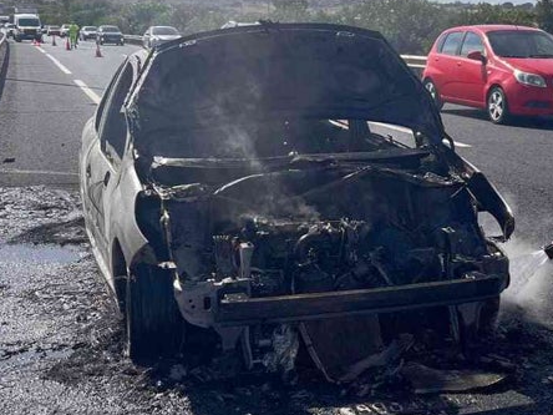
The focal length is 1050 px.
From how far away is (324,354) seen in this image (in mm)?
4515

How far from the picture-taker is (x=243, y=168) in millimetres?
5057

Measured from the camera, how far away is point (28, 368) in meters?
4.78

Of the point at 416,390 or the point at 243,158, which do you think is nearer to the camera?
the point at 416,390

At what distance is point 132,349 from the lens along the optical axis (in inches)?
186

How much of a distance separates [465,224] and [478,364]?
2.36 ft

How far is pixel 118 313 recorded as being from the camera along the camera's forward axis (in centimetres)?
537

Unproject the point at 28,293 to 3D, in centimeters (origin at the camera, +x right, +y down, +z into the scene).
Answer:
(-140, 49, 606)

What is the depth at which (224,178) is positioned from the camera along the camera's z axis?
5122 mm

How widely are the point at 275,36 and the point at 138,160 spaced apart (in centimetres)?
124

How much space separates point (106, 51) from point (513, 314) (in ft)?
154

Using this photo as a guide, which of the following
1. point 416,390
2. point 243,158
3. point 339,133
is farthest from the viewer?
point 339,133

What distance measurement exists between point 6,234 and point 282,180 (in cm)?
332

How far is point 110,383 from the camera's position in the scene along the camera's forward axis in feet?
14.9

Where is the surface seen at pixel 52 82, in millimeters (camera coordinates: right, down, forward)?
(-5345, -2987, 25611)

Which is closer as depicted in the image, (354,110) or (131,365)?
(131,365)

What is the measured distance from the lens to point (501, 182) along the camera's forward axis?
32.7 feet

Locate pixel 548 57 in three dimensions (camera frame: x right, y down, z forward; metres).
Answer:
(4.25, -2.34, 16.13)

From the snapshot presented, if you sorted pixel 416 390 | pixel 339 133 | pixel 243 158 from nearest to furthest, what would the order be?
pixel 416 390 → pixel 243 158 → pixel 339 133

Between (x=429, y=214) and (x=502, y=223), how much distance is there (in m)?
0.41

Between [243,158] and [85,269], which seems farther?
[85,269]

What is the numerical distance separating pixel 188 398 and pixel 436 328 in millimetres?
1264

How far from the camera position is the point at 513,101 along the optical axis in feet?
50.6
